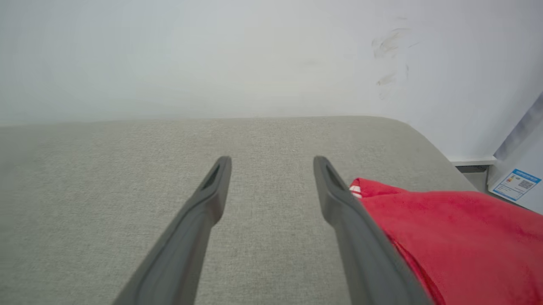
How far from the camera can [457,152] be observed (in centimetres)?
67.2

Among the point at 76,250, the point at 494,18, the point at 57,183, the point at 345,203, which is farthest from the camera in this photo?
the point at 494,18

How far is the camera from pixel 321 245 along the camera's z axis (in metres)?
0.212

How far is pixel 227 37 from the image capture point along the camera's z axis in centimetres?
47.0

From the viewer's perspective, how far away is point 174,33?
1.514 feet

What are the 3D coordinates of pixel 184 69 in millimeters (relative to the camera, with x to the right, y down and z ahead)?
(-212, -199, 507)

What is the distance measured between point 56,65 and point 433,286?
0.804m

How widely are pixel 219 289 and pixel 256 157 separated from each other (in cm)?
17.8

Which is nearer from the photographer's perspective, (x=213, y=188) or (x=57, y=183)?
(x=213, y=188)

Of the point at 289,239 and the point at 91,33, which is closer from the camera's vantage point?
the point at 289,239

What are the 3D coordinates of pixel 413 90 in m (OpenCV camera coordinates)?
(0.381, -0.161, 0.548)

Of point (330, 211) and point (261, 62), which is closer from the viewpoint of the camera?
point (330, 211)

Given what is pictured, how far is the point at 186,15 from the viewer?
44.1 cm

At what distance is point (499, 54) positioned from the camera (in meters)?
0.486

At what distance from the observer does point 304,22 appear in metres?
0.455

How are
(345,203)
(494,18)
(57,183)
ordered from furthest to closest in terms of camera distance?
1. (494,18)
2. (57,183)
3. (345,203)

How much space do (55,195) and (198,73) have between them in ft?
1.223

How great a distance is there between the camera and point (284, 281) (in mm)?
187

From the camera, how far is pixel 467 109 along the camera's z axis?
1.901ft

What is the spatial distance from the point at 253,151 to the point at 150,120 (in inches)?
9.85

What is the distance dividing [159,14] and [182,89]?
167mm

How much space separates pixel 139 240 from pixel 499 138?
3.240ft

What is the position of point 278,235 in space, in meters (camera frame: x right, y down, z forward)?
(0.008, 0.090, 0.219)
